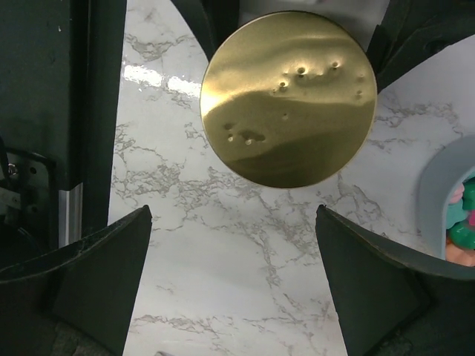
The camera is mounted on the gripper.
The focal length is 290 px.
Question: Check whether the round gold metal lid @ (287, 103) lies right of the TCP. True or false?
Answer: True

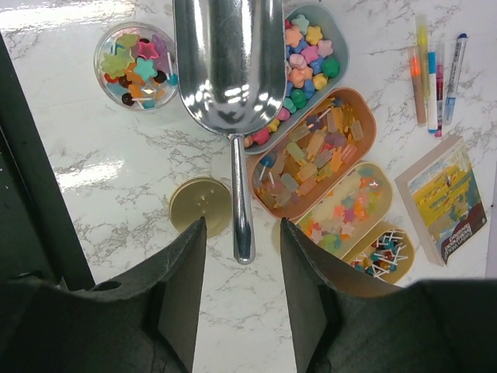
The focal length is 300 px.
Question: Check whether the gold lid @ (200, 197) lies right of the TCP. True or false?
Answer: False

